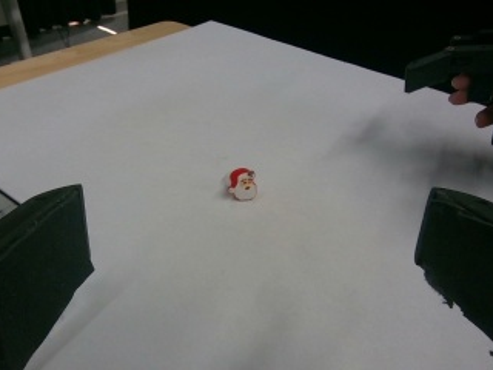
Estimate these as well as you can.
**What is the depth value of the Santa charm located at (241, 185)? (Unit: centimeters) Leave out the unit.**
25.6

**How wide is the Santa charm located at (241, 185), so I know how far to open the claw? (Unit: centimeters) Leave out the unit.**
2.2

